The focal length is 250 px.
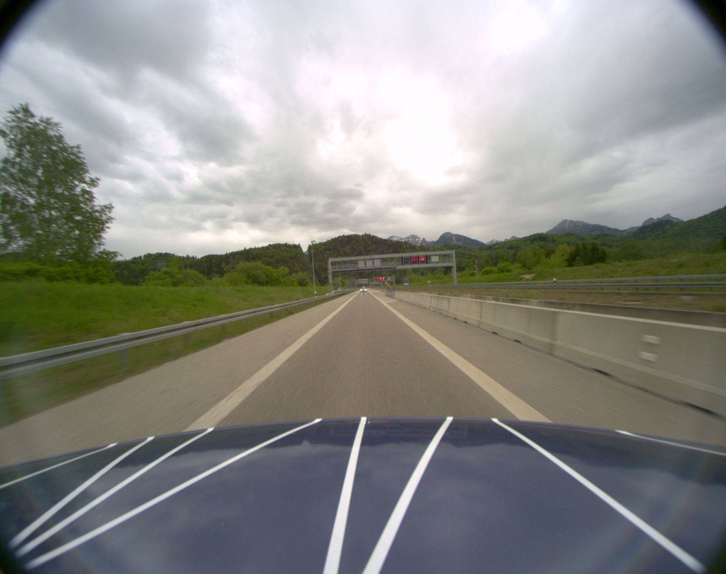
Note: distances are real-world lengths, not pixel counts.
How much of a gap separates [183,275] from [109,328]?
61.8ft

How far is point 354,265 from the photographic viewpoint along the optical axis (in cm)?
6087

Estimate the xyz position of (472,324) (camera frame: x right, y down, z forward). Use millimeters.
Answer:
(3841, 1230, 9017)

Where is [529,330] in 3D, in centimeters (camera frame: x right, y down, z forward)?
(384, 93, 595)

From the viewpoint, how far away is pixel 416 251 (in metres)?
61.8

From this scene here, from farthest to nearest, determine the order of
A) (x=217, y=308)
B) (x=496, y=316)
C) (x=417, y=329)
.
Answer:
(x=217, y=308)
(x=417, y=329)
(x=496, y=316)

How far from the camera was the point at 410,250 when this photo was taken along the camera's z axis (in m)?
61.3

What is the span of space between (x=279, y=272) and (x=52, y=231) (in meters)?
37.2

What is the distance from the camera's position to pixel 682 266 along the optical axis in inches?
853

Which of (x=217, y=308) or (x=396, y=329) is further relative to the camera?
(x=217, y=308)

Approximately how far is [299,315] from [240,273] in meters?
29.1

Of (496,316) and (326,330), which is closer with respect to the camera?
(496,316)

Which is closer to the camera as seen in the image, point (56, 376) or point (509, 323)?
point (56, 376)

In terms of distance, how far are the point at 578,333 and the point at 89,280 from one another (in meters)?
23.5

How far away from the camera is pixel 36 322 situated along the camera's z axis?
316 inches

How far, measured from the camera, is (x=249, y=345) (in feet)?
26.0

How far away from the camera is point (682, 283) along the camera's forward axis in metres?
19.1

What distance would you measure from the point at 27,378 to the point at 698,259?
125 feet

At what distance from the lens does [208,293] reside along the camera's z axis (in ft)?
67.4

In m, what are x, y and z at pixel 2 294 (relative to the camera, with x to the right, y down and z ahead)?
(-12.55, 0.17, 8.83)

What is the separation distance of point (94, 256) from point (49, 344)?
16006 mm

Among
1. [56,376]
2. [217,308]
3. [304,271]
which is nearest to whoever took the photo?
[56,376]

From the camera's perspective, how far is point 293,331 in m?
10.1
